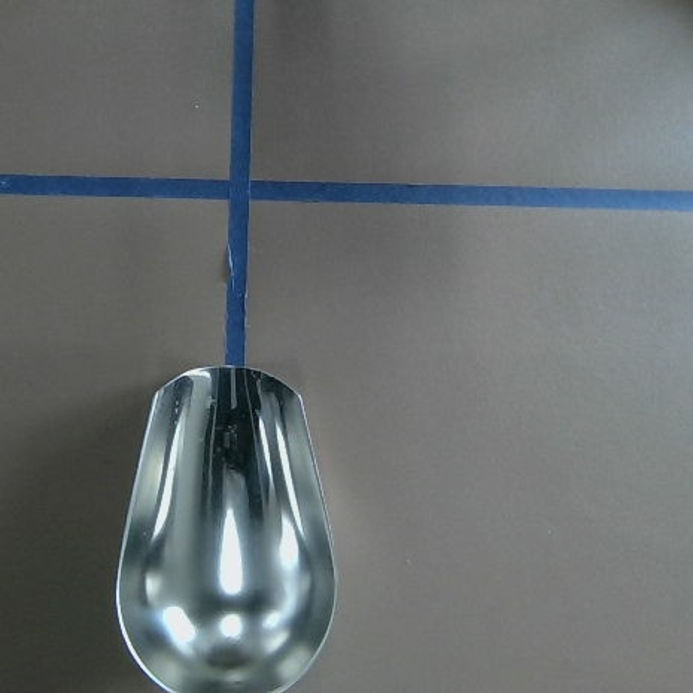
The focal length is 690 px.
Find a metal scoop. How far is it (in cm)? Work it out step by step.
Pixel: (227, 567)
Endpoints: (125, 529), (328, 529)
Apparent size = 328 − 125 = 203 px
True size ≈ 9.3 cm
Depth = focal length × true size ÷ apparent size = 690 × 9.3 ÷ 203 = 31.6 cm
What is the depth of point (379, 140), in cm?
34.8
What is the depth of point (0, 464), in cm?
34.3
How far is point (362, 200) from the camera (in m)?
0.348
